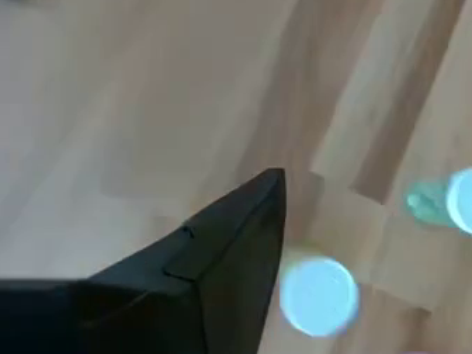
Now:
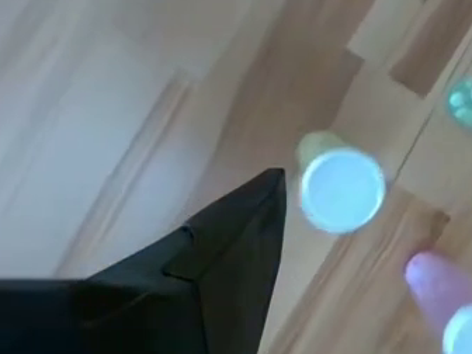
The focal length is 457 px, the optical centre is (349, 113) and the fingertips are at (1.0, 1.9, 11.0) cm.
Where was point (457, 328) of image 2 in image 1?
out of view
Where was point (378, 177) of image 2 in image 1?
[349, 279]
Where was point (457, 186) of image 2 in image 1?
[430, 281]
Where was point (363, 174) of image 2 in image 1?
[335, 277]
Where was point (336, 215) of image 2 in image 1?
[315, 318]
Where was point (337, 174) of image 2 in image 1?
[312, 280]
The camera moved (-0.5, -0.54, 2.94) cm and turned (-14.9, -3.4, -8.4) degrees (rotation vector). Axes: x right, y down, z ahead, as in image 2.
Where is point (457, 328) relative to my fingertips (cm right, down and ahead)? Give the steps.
Same point in image 1: out of view, so can't triangulate
Estimated depth ≈ 17.2 cm
Right of the camera = (x − centre x) × depth ÷ focal length = (457 − 349) × 17.2 ÷ 457 = 4.1 cm
Down from the camera = (y − centre y) × depth ÷ focal length = (328 − 113) × 17.2 ÷ 457 = 8.1 cm
From the fingertips = (right, down, depth) − fingertips = (4.1, 8.1, 17.2) − (1.0, 1.9, 11.0) = (3.1, 6.2, 6.2) cm
Would closing now pinch that exact spot? no
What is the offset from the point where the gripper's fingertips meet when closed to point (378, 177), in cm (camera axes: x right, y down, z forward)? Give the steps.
Same point in image 1: (349, 279)
Lens distortion: small
Without the rotation = (349, 279) rotated by (14.9, 3.4, 8.4) degrees = (361, 154)
Shift in y = 154 − 177 = -23 px
Pixels from centre = 154 − 113 = 41 px
Depth = (focal length × move down − pixels from centre × move ahead) ÷ shift = (457 × (-0.54) − 41 × 2.94) ÷ (-23) = (-246.78 − 120.54) ÷ (-23) = -367.32 ÷ (-23) = 16.0 cm
Right of the camera = (x − centre x) × depth ÷ focal length = (378 − 349) × 16.0 ÷ 457 = 1.0 cm
Down from the camera = (y − centre y) × depth ÷ focal length = (177 − 113) × 16.0 ÷ 457 = 2.2 cm
From the fingertips = (right, down, depth) − fingertips = (1.0, 2.2, 16.0) − (1.0, 1.9, 11.0) = (0.0, 0.3, 5.0) cm
Would closing now pinch that exact spot? no
